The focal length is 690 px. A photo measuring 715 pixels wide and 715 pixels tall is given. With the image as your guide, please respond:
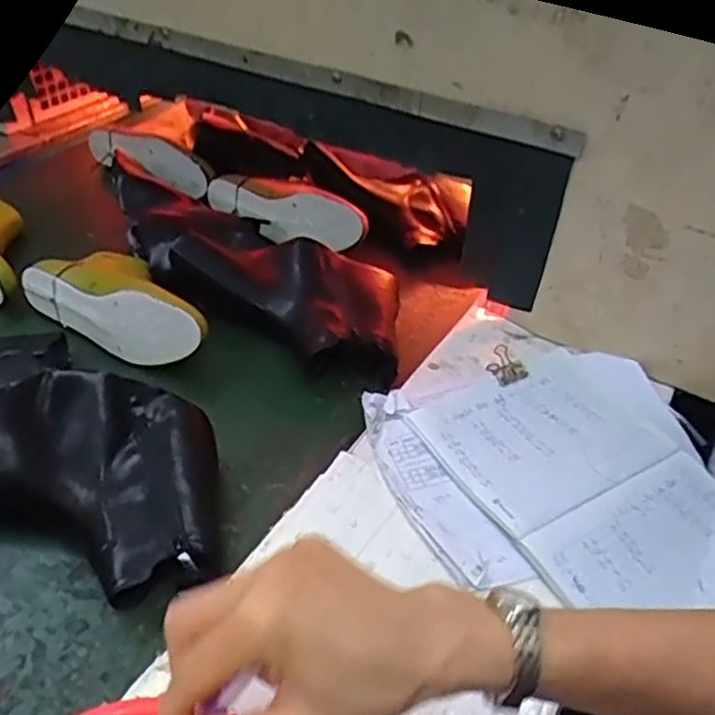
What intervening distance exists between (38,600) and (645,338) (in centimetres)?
59.6

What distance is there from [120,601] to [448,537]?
0.830 feet

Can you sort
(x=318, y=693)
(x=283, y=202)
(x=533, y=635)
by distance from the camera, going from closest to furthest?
1. (x=318, y=693)
2. (x=533, y=635)
3. (x=283, y=202)

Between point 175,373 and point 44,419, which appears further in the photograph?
point 175,373

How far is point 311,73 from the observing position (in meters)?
0.730

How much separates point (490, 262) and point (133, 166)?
0.501 meters

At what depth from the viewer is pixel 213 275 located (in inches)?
30.67

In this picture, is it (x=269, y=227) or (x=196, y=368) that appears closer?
(x=196, y=368)

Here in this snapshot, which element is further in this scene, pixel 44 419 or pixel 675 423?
pixel 675 423

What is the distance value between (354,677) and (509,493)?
31.1cm

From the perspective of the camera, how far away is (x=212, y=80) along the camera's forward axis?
0.821 metres

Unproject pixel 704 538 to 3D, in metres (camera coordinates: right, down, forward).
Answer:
(0.285, 0.149, 0.568)

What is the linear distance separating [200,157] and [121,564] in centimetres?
63.6

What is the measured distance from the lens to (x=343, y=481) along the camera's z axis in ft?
1.924

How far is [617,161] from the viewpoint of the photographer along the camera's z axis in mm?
600

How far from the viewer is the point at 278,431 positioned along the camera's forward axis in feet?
2.291

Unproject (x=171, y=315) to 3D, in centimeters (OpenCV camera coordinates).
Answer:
(-18.5, -4.2, 68.9)

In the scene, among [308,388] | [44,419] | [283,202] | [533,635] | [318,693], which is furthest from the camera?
[283,202]

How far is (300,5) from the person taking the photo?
706 millimetres

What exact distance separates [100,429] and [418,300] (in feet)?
1.394

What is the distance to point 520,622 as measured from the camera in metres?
0.323

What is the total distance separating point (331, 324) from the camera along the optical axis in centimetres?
72.8

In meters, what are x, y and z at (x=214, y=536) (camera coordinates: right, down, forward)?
(-0.115, 0.144, 0.556)
